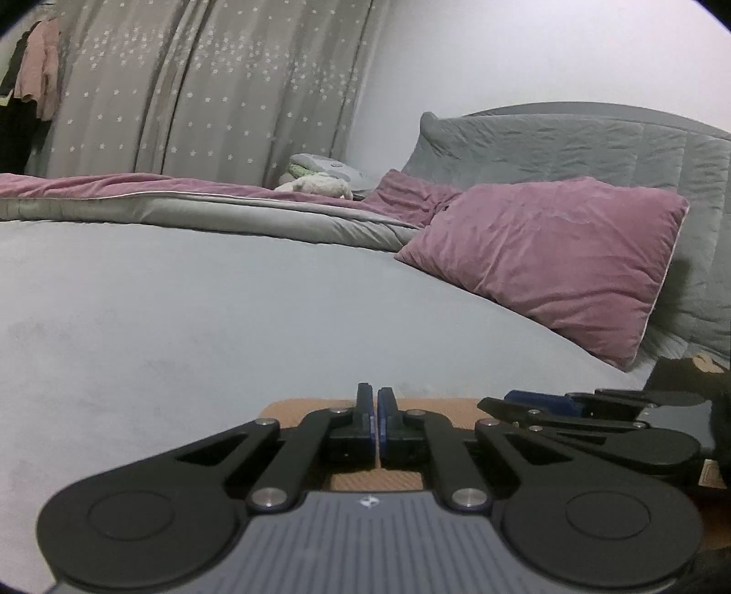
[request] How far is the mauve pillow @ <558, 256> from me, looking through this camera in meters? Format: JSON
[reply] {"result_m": 0.55}
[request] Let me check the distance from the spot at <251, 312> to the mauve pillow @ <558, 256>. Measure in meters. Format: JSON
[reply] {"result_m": 0.52}
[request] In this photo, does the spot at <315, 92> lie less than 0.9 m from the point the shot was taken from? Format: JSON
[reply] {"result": false}
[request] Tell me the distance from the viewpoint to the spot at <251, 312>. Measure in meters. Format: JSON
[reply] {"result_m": 0.36}
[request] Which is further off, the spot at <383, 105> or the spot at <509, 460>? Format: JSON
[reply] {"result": "spot at <383, 105>"}
